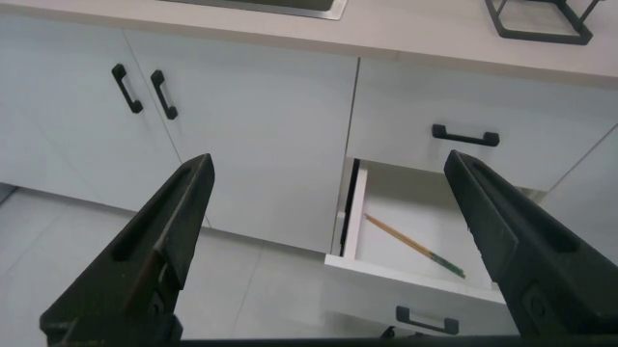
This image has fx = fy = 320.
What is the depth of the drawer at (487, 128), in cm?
48.4
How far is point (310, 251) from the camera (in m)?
1.08
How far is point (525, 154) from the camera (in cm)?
51.7
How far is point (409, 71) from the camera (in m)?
0.45
